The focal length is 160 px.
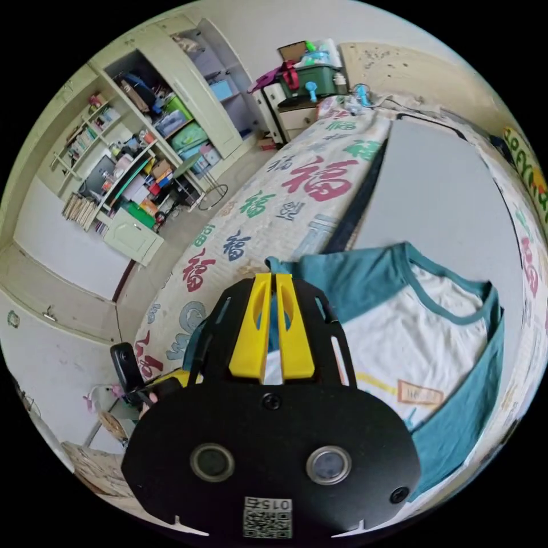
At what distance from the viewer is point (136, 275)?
2.230 metres

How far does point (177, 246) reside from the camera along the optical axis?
6.310 ft

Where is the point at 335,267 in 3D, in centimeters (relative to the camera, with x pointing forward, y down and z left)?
(32.7, -2.3, -13.0)

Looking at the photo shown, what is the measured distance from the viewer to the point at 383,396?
0.633 ft

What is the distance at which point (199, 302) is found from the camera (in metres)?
0.469

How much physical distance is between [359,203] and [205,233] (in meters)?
0.569

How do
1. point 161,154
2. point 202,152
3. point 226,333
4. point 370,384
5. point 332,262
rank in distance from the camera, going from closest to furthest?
point 226,333 < point 370,384 < point 332,262 < point 161,154 < point 202,152

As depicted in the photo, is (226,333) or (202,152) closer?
(226,333)

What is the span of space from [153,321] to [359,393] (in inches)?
28.11

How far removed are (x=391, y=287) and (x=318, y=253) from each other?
18.3 cm

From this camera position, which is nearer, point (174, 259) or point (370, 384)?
point (370, 384)

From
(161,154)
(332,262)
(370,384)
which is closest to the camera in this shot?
(370,384)

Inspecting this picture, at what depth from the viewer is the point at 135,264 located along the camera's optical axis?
2.398 metres

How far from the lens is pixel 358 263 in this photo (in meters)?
0.306

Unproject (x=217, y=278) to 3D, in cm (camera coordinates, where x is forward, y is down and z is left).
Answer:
(47.7, -0.1, 17.7)

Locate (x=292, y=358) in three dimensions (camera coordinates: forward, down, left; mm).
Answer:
(63, 34, -8)

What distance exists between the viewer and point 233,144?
2.159 meters

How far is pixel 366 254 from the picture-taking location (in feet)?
1.009

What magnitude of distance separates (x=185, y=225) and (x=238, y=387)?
252.3 cm

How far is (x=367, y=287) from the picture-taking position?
0.281 m

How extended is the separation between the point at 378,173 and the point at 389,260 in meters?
0.353

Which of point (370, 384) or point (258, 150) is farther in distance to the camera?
point (258, 150)

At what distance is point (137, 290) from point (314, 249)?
280.8 cm
